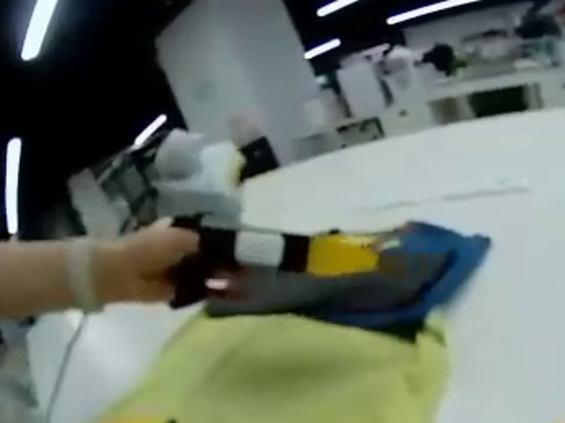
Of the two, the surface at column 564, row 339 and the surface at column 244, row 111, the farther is the surface at column 244, row 111.
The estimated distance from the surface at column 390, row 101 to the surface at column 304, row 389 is 2585 millimetres.
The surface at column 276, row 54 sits 3144 millimetres from the camera.
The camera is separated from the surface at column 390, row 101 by 2476 millimetres.
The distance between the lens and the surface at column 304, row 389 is 236 millimetres.
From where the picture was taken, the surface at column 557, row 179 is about 361 millimetres away.
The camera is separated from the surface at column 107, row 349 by 509 millimetres.
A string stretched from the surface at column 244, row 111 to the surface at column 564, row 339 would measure 3019 millimetres.
